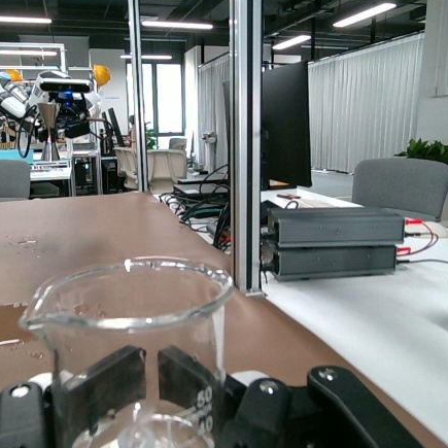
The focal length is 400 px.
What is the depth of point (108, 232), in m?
1.142
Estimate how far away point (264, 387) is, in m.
0.109
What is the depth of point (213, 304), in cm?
10.1
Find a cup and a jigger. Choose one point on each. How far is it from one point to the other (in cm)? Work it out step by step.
Cup: pixel (132, 329), depth: about 9.3 cm
Jigger: pixel (49, 110), depth: about 83.6 cm
Gap across the image: about 34.6 cm
Depth gap = 83.6 - 9.3 = 74.3 cm
Straight-line distance = sqrt(gap across the image^2 + depth gap^2) = sqrt(34.6^2 + 74.3^2) = 82.0 cm
